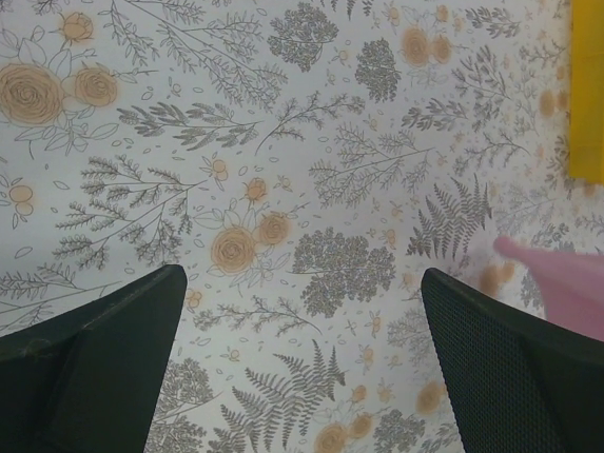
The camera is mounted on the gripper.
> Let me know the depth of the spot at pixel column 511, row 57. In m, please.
0.521 m
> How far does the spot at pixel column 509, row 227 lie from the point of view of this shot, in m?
0.555 m
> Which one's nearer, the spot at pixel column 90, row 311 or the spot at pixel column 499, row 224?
the spot at pixel column 90, row 311
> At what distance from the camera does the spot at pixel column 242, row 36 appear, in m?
0.337 m
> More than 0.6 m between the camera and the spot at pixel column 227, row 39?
no
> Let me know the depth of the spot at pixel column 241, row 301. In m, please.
0.361 m
